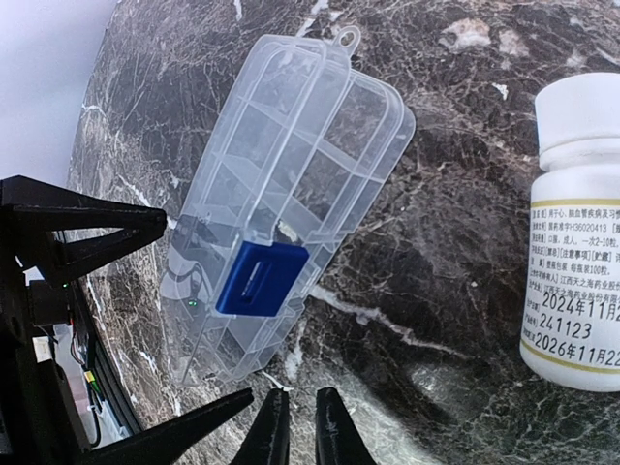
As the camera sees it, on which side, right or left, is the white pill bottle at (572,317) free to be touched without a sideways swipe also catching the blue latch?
Right
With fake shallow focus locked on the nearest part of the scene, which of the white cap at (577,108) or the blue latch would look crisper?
The white cap
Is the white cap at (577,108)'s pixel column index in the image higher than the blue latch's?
Yes
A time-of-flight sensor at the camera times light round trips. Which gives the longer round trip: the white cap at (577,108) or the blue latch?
The blue latch
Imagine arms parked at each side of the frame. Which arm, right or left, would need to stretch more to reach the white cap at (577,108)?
Left
